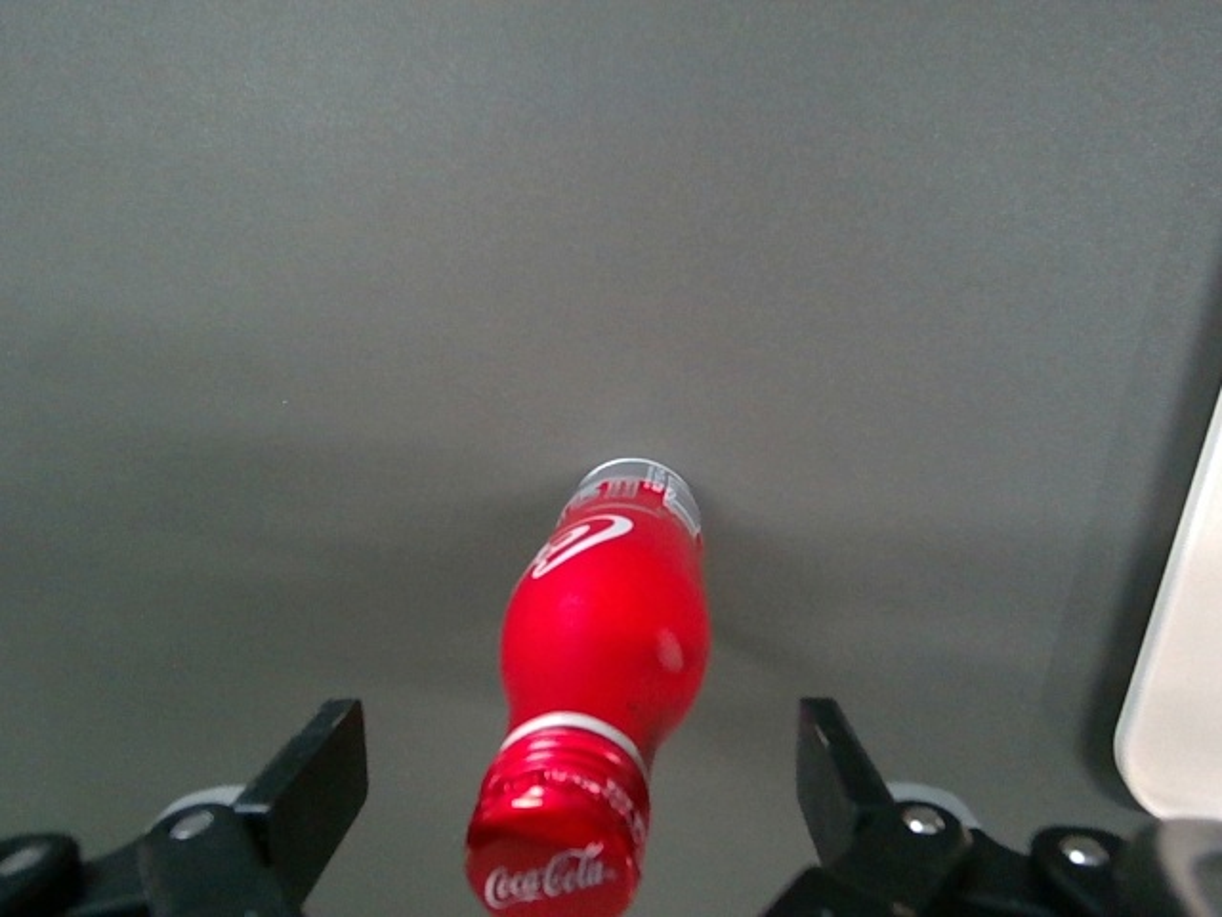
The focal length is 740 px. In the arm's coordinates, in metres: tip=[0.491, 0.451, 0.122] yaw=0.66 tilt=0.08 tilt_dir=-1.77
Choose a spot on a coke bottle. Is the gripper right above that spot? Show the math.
Coke bottle: pixel (596, 723)
Spot straight below the gripper: (573, 712)
Offset right in the image ~ 0.007 m
Offset up in the image ~ 0.009 m
Image right, in the arm's axes = (cos(yaw), sin(yaw)) = (cos(0.66), sin(0.66)) = (0.790, 0.613)
Image up, in the arm's axes = (-sin(yaw), cos(yaw)) = (-0.613, 0.790)
Move = offset right * image right + offset up * image up = 0.007 * (0.790, 0.613) + 0.009 * (-0.613, 0.790) = (0.000, 0.011) m
Target = tip + move = (0.491, 0.451) + (0.000, 0.011) = (0.491, 0.462) m
Distance to move = sqrt(0.000**2 + 0.011**2) = 0.011 m
Lined up (within 0.02 m)? 0.011 < 0.02, so yes
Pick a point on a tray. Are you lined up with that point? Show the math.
Tray: pixel (1179, 650)
Spot straight below the gripper: (573, 712)
Offset right in the image ~ 0.218 m
Offset up in the image ~ -0.048 m (measured in the arm's xy plane; from this camera angle, the point appears above the landing spot)
Image right, in the arm's axes = (cos(yaw), sin(yaw)) = (cos(0.66), sin(0.66)) = (0.790, 0.613)
Image up, in the arm's axes = (-sin(yaw), cos(yaw)) = (-0.613, 0.790)
Move = offset right * image right + offset up * image up = 0.218 * (0.790, 0.613) + (-0.048) * (-0.613, 0.790) = (0.202, 0.096) m
Target = tip + move = (0.491, 0.451) + (0.202, 0.096) = (0.693, 0.547) m
Distance to move = sqrt(0.202**2 + 0.096**2) = 0.224 m
Lined up (within 0.02 m)? 0.224 >= 0.02, so no
